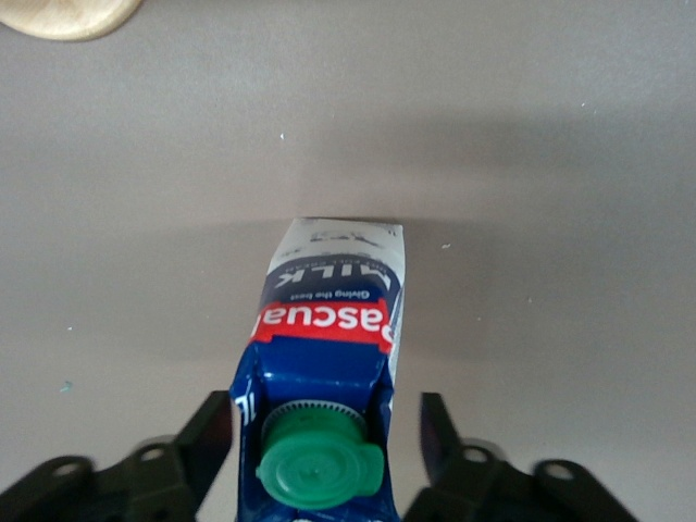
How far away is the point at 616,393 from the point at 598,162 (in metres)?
0.188

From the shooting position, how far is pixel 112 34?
9.93 inches

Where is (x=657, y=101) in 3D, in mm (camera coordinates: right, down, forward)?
(189, -102, 259)

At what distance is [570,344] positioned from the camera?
0.321 m

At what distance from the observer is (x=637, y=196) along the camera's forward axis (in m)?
0.279

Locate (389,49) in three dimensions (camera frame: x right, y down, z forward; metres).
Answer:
(0.023, -0.130, 0.252)

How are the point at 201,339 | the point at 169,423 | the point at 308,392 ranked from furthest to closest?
the point at 169,423 → the point at 201,339 → the point at 308,392

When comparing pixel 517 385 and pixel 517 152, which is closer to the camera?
pixel 517 152

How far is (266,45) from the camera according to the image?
25.3 centimetres

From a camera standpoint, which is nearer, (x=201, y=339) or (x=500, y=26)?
(x=500, y=26)

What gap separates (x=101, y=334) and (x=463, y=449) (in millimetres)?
310

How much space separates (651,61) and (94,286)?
40.2 cm

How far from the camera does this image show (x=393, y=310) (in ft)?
0.511

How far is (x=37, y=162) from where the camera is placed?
0.921ft

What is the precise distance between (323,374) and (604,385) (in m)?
0.306

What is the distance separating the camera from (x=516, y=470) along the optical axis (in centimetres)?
11.5

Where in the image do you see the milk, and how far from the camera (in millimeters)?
[332, 293], 146 millimeters

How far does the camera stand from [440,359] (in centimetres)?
32.8
